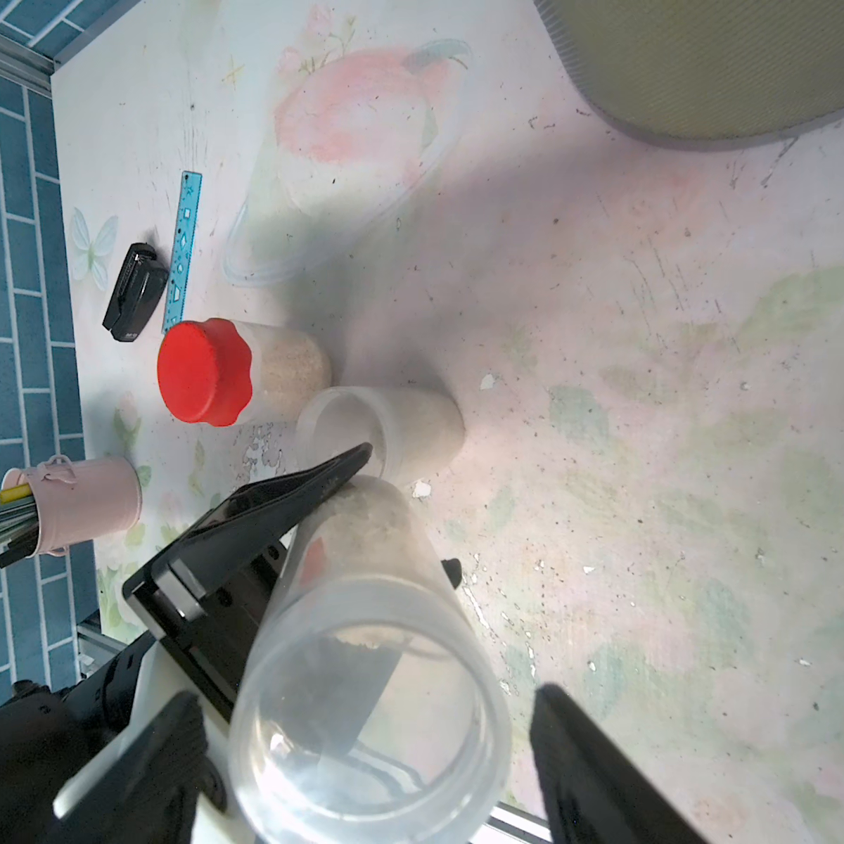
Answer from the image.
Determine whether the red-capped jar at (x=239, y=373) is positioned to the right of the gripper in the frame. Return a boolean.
False

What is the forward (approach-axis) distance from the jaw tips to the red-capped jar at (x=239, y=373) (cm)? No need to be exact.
Around 25 cm forward.

